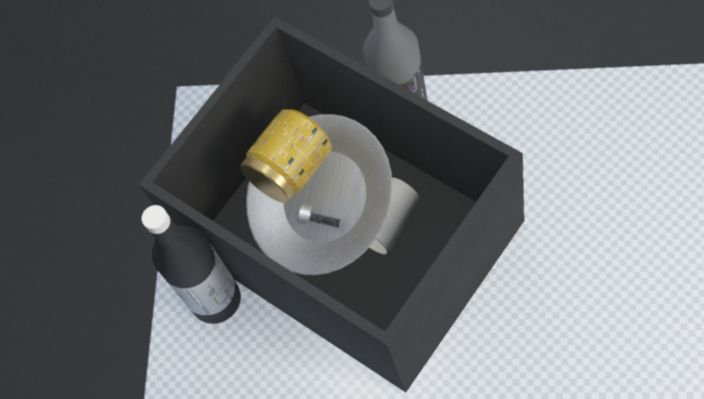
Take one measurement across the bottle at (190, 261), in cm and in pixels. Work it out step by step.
Physical size ≈ 7.4 cm
Endpoints: (166, 281), (210, 245)
Size in pixels = √((210 - 166)² + (281 - 245)²) = 57 px
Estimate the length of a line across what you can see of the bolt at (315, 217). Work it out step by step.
Physical size ≈ 6.0 cm
Endpoints: (298, 213), (341, 224)
Size in pixels = √((341 - 298)² + (224 - 213)²) = 44 px
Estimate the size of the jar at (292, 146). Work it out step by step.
Physical size ≈ 12.0 cm
Endpoints: (259, 189), (313, 121)
Size in pixels = √((313 - 259)² + (189 - 121)²) = 87 px
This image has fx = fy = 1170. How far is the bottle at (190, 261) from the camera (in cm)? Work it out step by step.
Depth = focal length × physical size / size in pixels = 1170 × 7.4 / 57 = 151.9 cm
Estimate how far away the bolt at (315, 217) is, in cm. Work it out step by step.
Depth = focal length × physical size / size in pixels = 1170 × 6.0 / 44 = 159.5 cm
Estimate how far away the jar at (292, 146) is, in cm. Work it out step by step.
Depth = focal length × physical size / size in pixels = 1170 × 12.0 / 87 = 161.4 cm
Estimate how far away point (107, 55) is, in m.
2.75
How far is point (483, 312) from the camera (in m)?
1.63
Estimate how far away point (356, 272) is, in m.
1.67
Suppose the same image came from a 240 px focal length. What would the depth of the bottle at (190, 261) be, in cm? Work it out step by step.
Depth = focal length × physical size / size in pixels = 240 × 7.4 / 57 = 31.2 cm
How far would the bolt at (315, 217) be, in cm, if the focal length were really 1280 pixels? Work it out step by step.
Depth = focal length × physical size / size in pixels = 1280 × 6.0 / 44 = 174.5 cm
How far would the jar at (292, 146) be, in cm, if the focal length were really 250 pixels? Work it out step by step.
Depth = focal length × physical size / size in pixels = 250 × 12.0 / 87 = 34.5 cm
